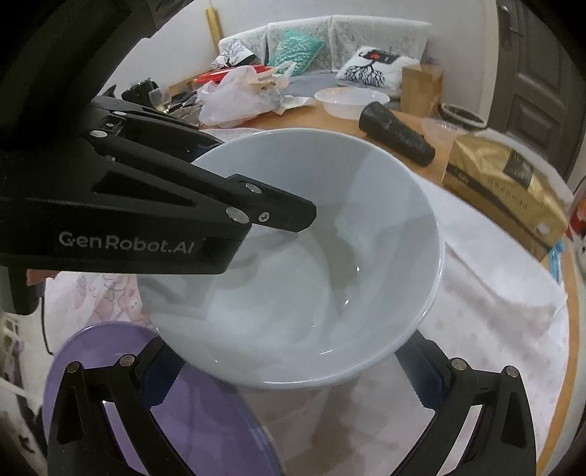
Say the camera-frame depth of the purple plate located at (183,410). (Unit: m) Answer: ~0.11 metres
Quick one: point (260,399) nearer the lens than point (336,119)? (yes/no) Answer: Yes
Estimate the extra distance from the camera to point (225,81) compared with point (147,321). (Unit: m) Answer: ~0.13 metres
